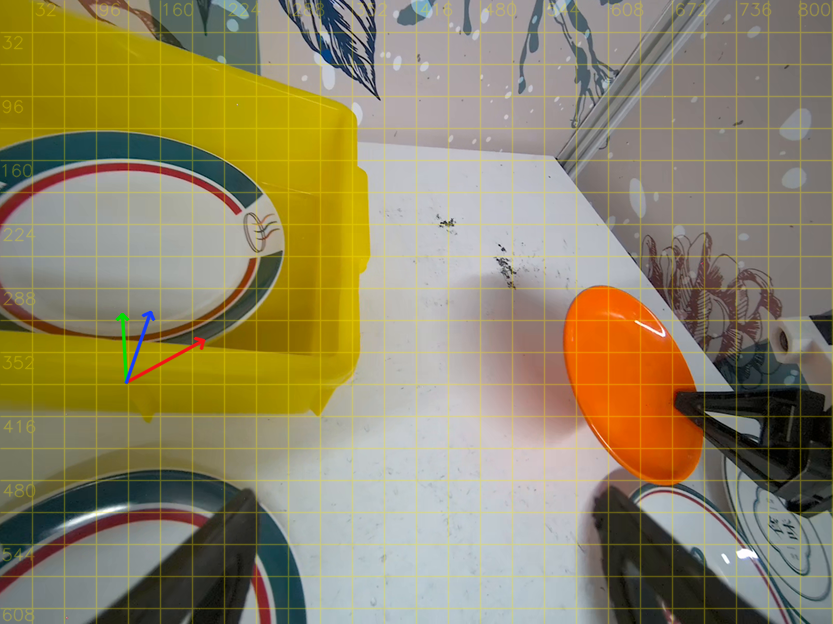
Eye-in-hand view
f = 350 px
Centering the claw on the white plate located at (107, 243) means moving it 8.8in left and 0.5in up.
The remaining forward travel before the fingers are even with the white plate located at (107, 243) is 7.2in.
